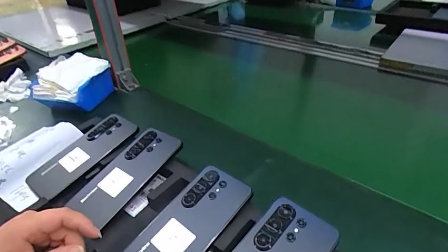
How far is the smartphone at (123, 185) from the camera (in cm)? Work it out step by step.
Edge pixels: (166, 133), (84, 215)
True size across the line of sight ~ 16.4 cm
Size in pixels = sqrt((166 - 84)**2 + (215 - 133)**2) = 116 px
Focal length ~ 300 px
Depth = focal length * true size / size in pixels = 300 * 16.4 / 116 = 42.4 cm
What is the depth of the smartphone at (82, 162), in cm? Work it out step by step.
Edge pixels: (34, 191), (127, 120)
True size across the line of sight ~ 18.5 cm
Size in pixels = sqrt((127 - 34)**2 + (191 - 120)**2) = 117 px
Depth = focal length * true size / size in pixels = 300 * 18.5 / 117 = 47.4 cm
